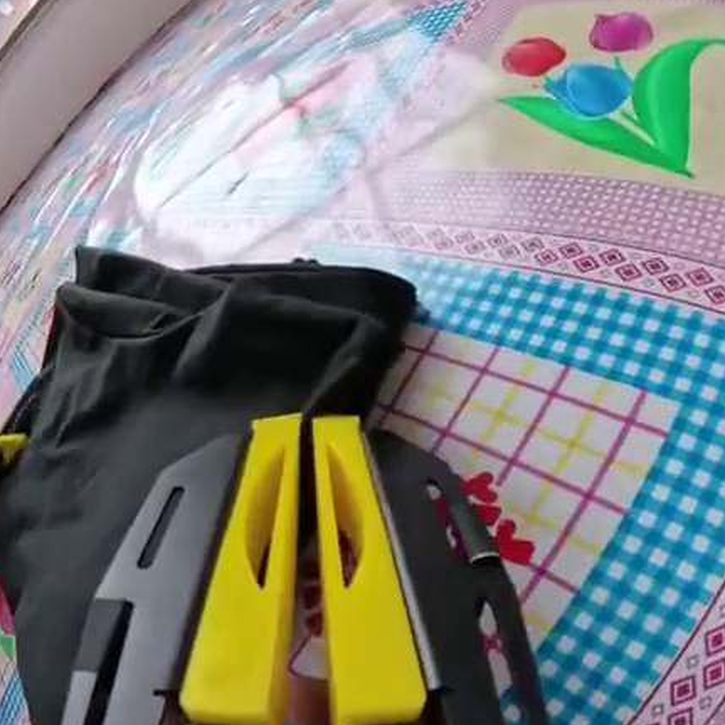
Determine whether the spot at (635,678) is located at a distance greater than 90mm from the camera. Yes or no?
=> Yes.
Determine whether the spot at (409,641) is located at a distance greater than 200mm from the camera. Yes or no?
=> No.
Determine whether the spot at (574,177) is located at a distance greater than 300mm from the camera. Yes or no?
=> No.
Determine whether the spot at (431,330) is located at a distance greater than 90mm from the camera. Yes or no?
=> Yes.
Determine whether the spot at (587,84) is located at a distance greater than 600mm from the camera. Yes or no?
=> No.
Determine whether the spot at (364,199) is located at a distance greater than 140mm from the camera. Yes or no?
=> Yes.
